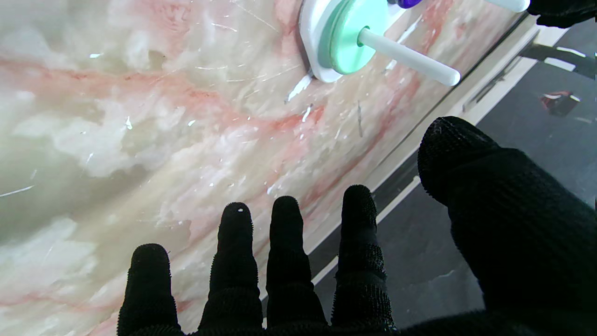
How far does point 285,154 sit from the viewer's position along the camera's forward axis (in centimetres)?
27.7

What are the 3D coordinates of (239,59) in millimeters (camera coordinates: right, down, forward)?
(-35, -71, 162)

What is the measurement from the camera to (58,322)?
20.1cm

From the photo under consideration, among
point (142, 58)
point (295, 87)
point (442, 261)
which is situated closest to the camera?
point (142, 58)

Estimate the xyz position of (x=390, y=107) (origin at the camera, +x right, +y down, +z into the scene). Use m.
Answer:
(0.154, -0.102, 0.410)

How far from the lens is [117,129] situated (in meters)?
0.138

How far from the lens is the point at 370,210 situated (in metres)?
0.140

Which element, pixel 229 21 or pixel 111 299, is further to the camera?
pixel 111 299

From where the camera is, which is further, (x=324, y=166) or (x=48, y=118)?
(x=324, y=166)

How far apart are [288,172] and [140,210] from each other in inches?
6.51

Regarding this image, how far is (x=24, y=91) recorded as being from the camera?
0.334ft

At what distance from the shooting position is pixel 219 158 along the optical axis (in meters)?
0.209

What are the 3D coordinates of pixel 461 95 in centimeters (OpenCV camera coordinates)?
(39.6, -18.0, 60.3)

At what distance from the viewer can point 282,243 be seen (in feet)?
0.440

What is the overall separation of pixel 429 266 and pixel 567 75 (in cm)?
51.6

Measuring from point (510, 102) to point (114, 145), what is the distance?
72.3 centimetres

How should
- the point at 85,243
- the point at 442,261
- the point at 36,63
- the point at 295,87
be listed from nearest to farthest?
1. the point at 36,63
2. the point at 85,243
3. the point at 295,87
4. the point at 442,261

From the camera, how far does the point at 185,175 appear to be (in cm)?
19.5

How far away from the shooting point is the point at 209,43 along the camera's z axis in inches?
5.59

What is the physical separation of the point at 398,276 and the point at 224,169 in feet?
1.392

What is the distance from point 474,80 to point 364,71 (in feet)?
1.626

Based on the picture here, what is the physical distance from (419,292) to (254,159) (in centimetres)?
41.8
